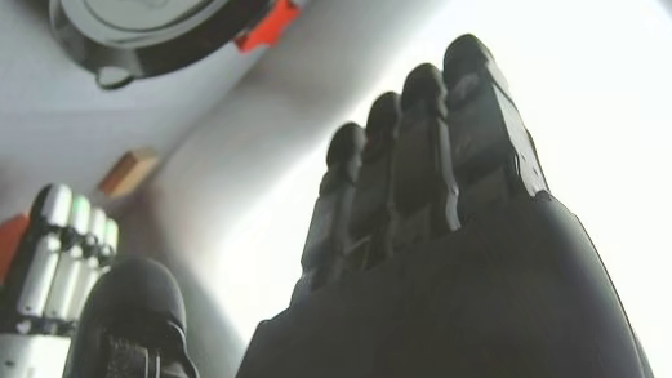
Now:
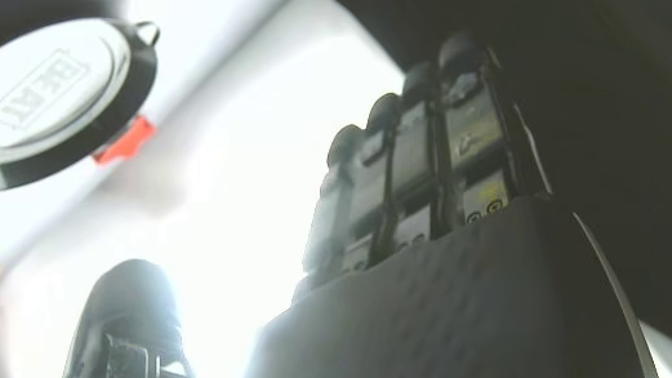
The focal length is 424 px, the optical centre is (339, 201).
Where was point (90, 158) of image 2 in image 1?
[232, 44]
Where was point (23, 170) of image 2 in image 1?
[163, 58]
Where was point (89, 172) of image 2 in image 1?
[233, 60]
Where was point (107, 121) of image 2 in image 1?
out of view
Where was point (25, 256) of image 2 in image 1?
[182, 144]
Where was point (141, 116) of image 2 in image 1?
out of view
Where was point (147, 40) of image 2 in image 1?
out of view
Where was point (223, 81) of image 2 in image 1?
out of view
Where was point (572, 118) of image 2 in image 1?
out of view
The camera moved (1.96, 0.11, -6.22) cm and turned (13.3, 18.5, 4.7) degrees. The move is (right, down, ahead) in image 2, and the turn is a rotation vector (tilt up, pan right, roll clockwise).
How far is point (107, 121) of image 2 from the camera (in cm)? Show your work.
Same point in image 1: out of view, so can't triangulate
Estimated depth ≈ 36.0 cm
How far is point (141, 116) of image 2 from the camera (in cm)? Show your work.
Same point in image 1: out of view, so can't triangulate
Estimated depth ≈ 40.5 cm
